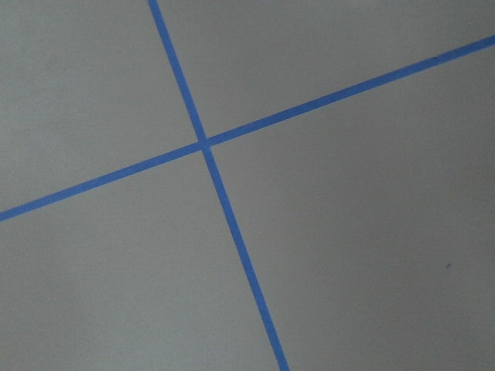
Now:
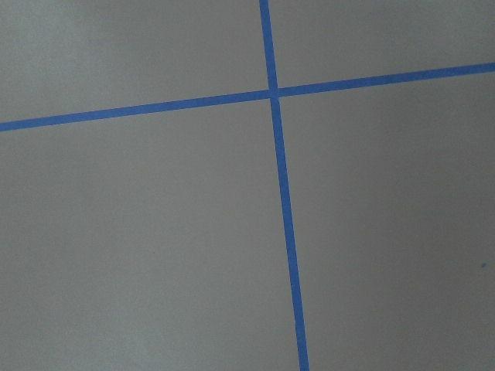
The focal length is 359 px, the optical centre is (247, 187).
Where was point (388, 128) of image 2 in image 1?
[323, 153]
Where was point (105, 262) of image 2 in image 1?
[79, 345]
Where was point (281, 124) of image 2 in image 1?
[219, 172]
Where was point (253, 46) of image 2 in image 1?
[173, 102]
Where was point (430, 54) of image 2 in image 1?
[347, 71]
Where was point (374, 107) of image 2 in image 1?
[305, 135]
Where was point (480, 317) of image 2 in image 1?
[456, 317]
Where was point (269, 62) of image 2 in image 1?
[192, 115]
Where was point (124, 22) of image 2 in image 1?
[43, 107]
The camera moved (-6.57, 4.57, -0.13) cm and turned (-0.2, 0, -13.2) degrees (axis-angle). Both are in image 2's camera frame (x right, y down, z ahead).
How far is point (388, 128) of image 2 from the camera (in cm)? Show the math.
In image 1: (323, 153)
Lens distortion: small
Corrected for the turn = (323, 153) rotated by (0.2, 0, 13.2) degrees = (329, 170)
Parallax in x = 329 - 388 = -59 px
Pixels from centre = 329 - 247 = 82 px
Depth = (focal length × move right - pixels from centre × move ahead) / parallax = (359 × (-6.57) - 82 × (-0.13)) / (-59) = (-2358.63 - (-10.66)) / (-59) = -2347.97 / (-59) = 39.8 cm
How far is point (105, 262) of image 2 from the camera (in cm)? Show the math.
In image 1: (79, 345)
Lens distortion: small
Corrected for the turn = (79, 345) rotated by (0.2, 0, 13.2) degrees = (48, 301)
Parallax in x = 48 - 105 = -57 px
Pixels from centre = 48 - 247 = -199 px
Depth = (focal length × move right - pixels from centre × move ahead) / parallax = (359 × (-6.57) - (-199) × (-0.13)) / (-57) = (-2358.63 - 25.87) / (-57) = -2384.5 / (-57) = 41.8 cm
